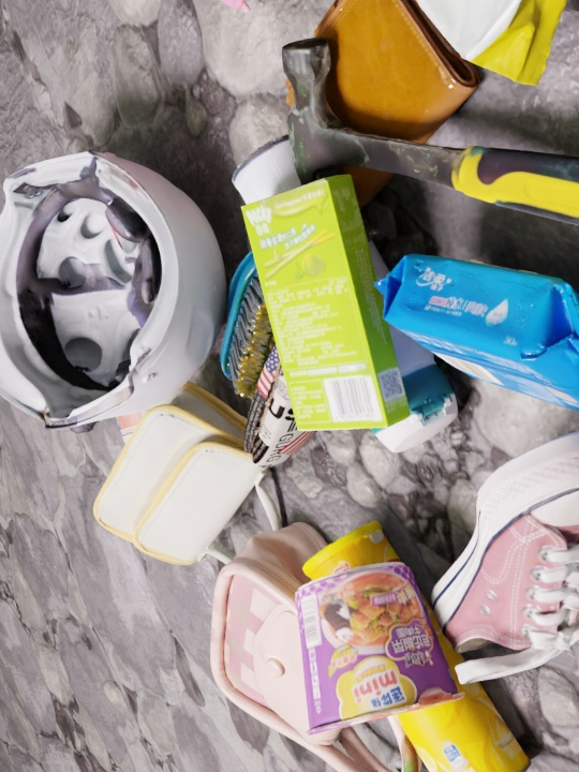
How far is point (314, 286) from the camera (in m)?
0.616
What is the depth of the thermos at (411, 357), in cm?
67.8
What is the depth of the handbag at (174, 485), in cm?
90.3
